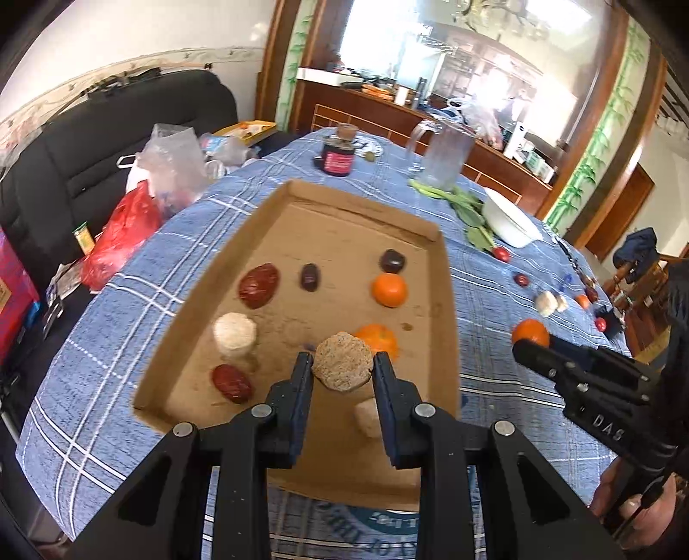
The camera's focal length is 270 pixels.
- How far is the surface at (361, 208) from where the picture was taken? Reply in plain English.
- The camera is 32 centimeters from the surface at (361, 208).
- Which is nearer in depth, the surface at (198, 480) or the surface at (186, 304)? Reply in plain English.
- Going with the surface at (198, 480).
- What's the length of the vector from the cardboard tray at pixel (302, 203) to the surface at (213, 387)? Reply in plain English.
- Around 25 centimeters, point to point.
